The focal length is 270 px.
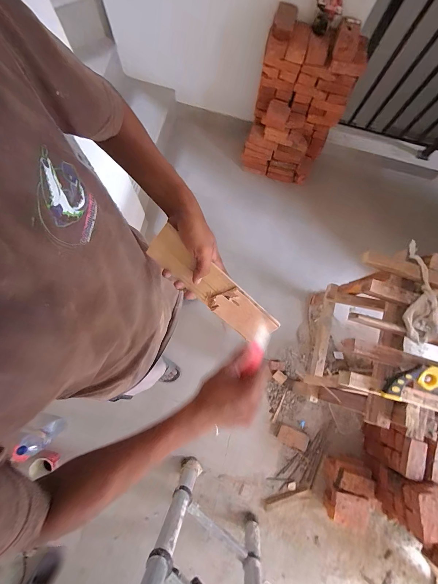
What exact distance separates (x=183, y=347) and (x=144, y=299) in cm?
116.3

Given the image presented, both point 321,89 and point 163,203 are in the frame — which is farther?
point 321,89

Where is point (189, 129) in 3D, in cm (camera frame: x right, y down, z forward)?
(-18.5, -100.9, 167.7)

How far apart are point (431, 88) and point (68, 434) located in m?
2.350

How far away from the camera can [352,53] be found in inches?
42.35

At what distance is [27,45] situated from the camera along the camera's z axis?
0.222m

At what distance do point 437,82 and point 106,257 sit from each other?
1.762 meters

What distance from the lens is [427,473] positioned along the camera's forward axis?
121.9 centimetres

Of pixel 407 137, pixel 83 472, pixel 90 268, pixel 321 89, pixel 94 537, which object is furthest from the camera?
pixel 407 137

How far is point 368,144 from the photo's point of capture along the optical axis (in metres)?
1.726

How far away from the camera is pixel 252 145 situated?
4.973 ft

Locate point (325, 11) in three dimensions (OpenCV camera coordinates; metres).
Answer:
(0.399, -1.058, 1.019)

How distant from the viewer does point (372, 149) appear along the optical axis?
1.739 m

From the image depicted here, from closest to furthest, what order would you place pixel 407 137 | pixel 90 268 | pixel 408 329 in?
pixel 90 268
pixel 408 329
pixel 407 137

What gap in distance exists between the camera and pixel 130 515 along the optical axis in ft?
4.531

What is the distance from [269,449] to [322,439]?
28.3 centimetres

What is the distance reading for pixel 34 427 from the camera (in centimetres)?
122.8

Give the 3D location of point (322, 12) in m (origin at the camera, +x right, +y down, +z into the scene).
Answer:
(0.393, -1.057, 1.023)

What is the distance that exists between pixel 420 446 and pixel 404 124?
1799mm

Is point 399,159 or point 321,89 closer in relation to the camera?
point 321,89

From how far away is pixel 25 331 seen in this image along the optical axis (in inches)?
9.14

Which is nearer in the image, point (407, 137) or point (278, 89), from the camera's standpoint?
point (278, 89)

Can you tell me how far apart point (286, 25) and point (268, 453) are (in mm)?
1981
